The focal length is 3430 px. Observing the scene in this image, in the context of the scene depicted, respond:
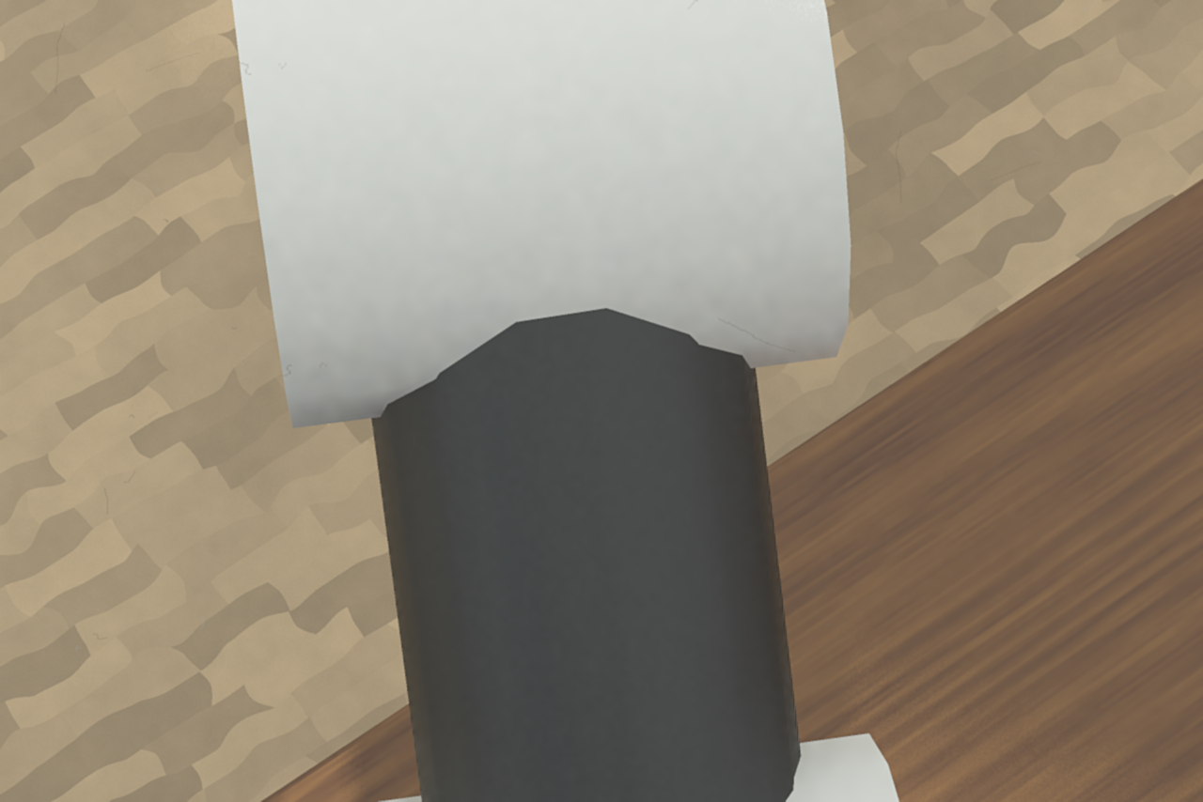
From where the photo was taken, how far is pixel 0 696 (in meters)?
1.602

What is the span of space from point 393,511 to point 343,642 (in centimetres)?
108.2

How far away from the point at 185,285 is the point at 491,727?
120.0 cm

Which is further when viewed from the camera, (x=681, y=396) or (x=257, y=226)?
(x=257, y=226)

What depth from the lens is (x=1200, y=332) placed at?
0.816m

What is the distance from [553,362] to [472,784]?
0.226 ft

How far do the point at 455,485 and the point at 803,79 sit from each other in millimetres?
82

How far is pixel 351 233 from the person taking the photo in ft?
1.652

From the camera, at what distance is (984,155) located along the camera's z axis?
1.744 metres

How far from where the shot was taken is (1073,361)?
81.3cm

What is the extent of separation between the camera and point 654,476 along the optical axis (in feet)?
1.712

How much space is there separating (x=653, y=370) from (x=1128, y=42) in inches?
51.04

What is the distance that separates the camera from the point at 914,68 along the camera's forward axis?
176.9cm

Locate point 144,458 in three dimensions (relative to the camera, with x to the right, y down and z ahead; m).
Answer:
(-0.222, 0.028, 1.661)

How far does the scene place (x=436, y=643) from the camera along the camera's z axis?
1.752ft

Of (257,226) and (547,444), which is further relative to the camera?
(257,226)

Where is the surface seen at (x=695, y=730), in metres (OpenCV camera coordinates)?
(0.015, 0.051, 0.527)

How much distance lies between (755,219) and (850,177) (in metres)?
1.235

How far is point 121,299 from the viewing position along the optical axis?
5.591 ft

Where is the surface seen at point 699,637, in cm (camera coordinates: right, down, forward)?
(1.5, 3.6, 52.7)
